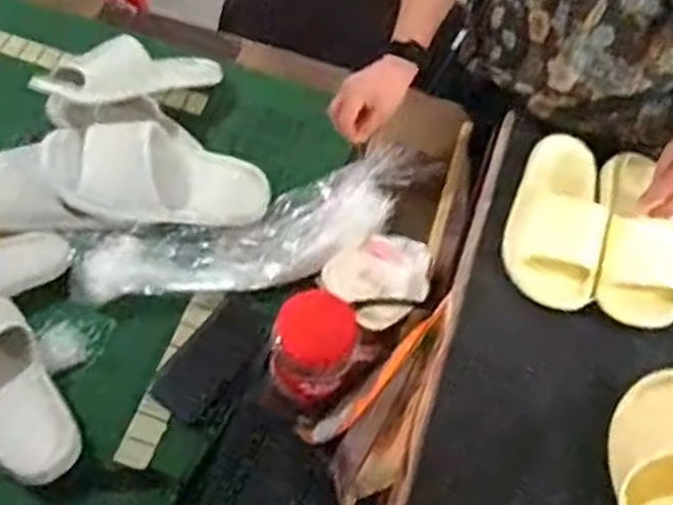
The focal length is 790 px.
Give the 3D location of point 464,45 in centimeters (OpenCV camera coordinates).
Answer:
(18.1, -29.7, 113.2)

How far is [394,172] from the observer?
1091 millimetres

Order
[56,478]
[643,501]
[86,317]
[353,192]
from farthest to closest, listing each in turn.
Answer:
[353,192]
[86,317]
[56,478]
[643,501]

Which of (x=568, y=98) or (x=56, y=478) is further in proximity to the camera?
(x=568, y=98)

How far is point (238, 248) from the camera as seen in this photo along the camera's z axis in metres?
1.000

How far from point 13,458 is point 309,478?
317 millimetres

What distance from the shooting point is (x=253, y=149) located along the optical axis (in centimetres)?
116.6

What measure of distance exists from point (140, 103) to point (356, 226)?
342mm

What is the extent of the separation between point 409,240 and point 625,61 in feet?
1.113

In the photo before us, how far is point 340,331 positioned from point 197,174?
0.281m

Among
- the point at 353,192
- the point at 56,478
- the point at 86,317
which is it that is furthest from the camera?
the point at 353,192

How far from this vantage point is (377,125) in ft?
3.510

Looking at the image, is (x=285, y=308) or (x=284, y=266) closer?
(x=285, y=308)

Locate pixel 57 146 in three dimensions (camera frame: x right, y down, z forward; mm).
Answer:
(-360, -137, 993)

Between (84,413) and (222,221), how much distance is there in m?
0.295

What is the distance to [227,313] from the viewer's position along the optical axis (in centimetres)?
96.6

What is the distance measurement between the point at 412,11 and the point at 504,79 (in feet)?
0.501

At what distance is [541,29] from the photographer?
0.981 m

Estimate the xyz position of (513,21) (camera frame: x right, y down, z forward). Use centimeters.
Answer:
(22.8, -29.9, 102.6)

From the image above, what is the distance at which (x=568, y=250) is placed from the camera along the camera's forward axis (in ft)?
3.067

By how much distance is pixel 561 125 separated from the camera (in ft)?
3.449

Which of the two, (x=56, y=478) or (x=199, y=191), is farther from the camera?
(x=199, y=191)

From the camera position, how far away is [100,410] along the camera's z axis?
2.921ft
